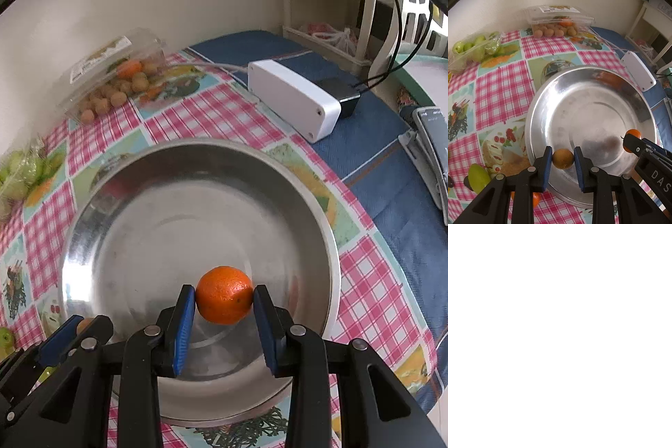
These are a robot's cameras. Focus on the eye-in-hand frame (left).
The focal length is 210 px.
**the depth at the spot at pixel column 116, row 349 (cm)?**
Approx. 6.7 centimetres

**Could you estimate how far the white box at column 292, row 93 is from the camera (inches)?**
Approx. 6.8 inches

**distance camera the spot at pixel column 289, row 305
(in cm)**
Approx. 14.5 centimetres

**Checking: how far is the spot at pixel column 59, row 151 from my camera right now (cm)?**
Approx. 26.0 centimetres

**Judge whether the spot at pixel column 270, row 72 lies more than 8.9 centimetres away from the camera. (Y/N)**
Y

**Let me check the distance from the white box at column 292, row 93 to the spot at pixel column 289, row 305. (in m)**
Approx. 0.192 metres

